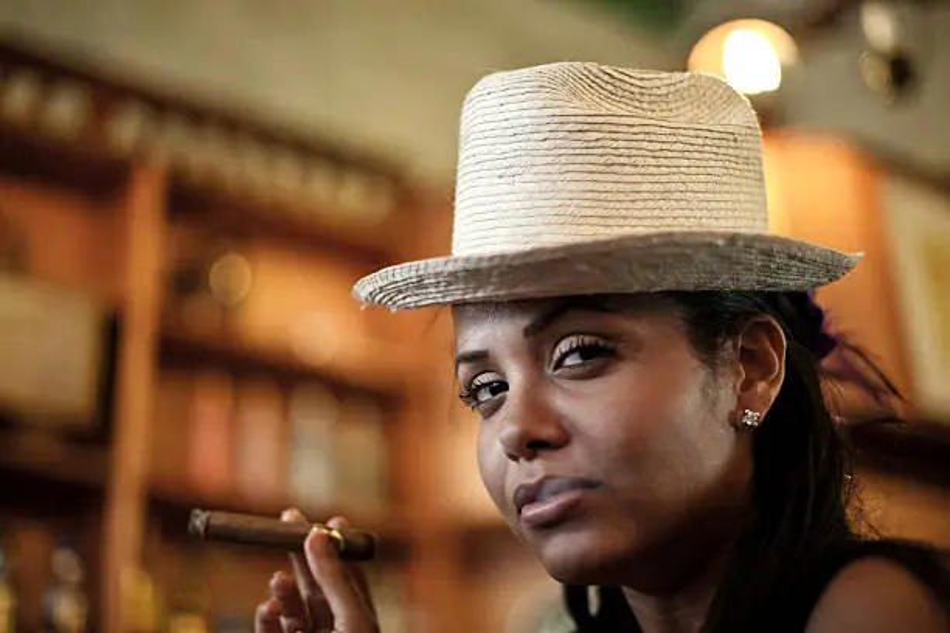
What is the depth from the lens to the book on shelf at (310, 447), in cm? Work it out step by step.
Edges: (312, 386), (312, 509)
Physical size parallel to the image plane ~ 33.8 cm
Size in pixels = 509 - 386 = 123 px
Focal length ~ 1180 px
Distance = focal length * physical size / size in pixels = 1180 * 33.8 / 123 = 324.3 cm
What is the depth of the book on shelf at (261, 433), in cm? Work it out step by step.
Edges: (261, 380), (261, 502)
Physical size parallel to the image plane ~ 32.1 cm
Size in pixels = 502 - 380 = 122 px
Distance = focal length * physical size / size in pixels = 1180 * 32.1 / 122 = 310.5 cm
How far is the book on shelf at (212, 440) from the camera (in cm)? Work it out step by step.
Edges: (210, 373), (209, 493)
Physical size parallel to the image plane ~ 30.5 cm
Size in pixels = sqrt((210 - 209)**2 + (493 - 373)**2) = 120 px
Distance = focal length * physical size / size in pixels = 1180 * 30.5 / 120 = 299.9 cm
